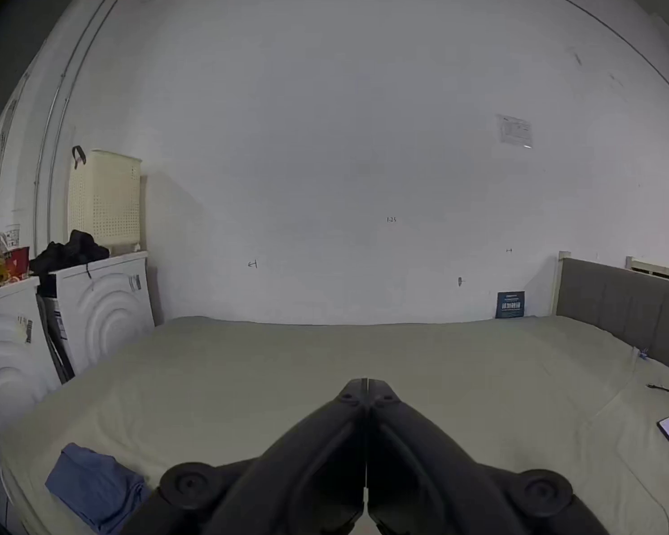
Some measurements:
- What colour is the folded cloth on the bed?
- Dark blue
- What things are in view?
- A bed with a headboard, a folded blue cloth, a dark blue booklet, two white appliances, a cream basket, a black cloth, a paper on the wall and a black gripper.
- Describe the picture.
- A black gripper points over a bed with a greenish sheet against a white wall, with a folded cloth on the bed and white appliances to the left.
- Note to self: check how much farther the spot at (479, 224) is from the camera than the olive bed sheet seen at (265, 378). Use a full sentence.
- With the olive bed sheet seen at (265, 378) set to zero depth, the spot at (479, 224) sits at 38.0 cm.
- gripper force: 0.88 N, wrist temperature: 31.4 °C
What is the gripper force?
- The gripper force is 0.88 N.
